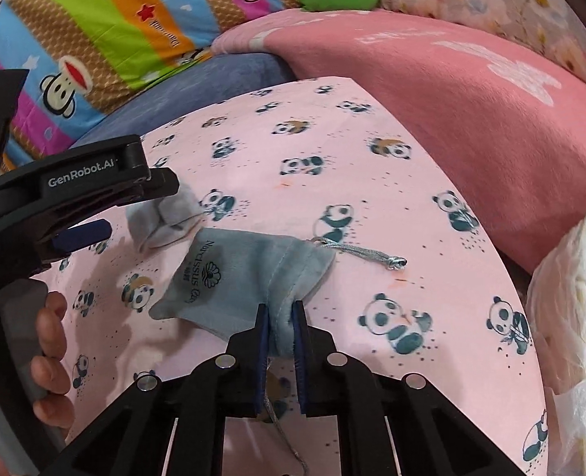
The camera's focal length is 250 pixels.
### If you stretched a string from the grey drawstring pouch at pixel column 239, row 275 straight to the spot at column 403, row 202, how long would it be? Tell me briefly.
It comes to 113 mm.

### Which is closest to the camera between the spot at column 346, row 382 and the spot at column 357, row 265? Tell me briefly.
The spot at column 346, row 382 is nearer.

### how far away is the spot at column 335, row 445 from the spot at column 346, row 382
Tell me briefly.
Straight line: 54 mm.

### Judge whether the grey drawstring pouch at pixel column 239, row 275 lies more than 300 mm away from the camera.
no

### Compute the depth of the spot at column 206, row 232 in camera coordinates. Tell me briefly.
Approximately 149 mm.

